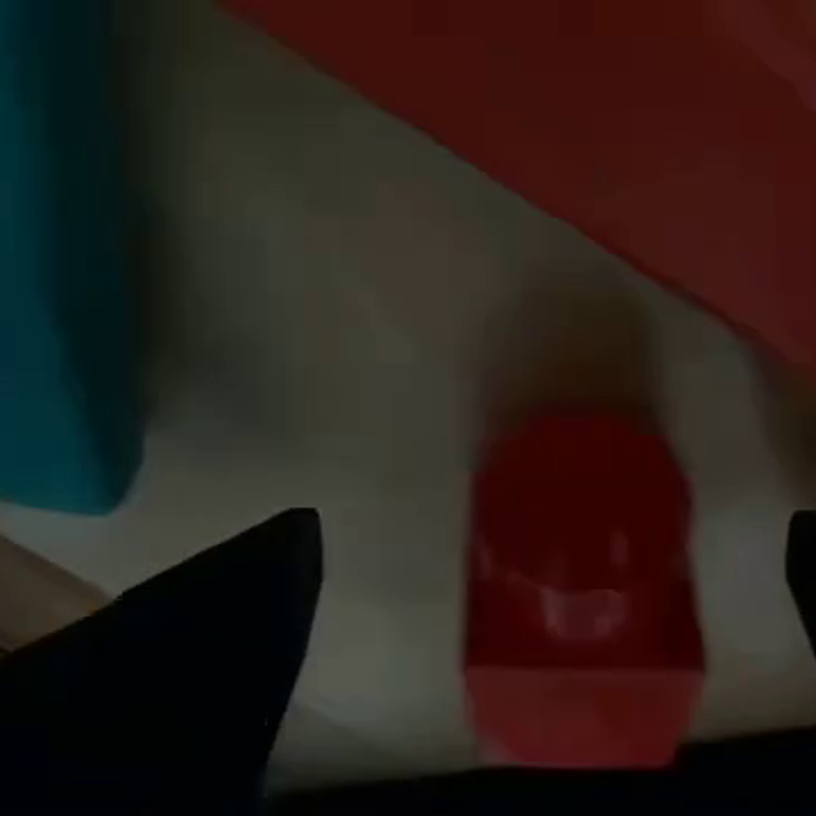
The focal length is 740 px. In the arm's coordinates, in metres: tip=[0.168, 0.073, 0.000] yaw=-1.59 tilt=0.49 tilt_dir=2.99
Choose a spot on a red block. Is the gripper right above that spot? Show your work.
Red block: at (583, 635)
Going straight down, the gripper lands at: (562, 537)
Gap right in the picture ≈ 0.002 m
Gap up in the picture ≈ 0.007 m (measured in the arm's xy plane; from this camera angle, the point appears below the landing spot)
Picture right, in the arm's axes = (cos(yaw), sin(yaw)) = (cos(-1.59), sin(-1.59)) = (-0.019, -1.000)
Picture up, in the arm's axes = (-sin(yaw), cos(yaw)) = (1.000, -0.019)
Move = gap right × picture right + gap up × picture up = 0.002 × (-0.019, -1.000) + 0.007 × (1.000, -0.019) = (0.007, -0.002) m
Goal = tip + move = (0.168, 0.073) + (0.007, -0.002) = (0.175, 0.071) m
Length of the move = √(0.007² + (-0.002)²) = 0.007 m
Lined up (within 0.02 m)? 0.007 < 0.02, so yes
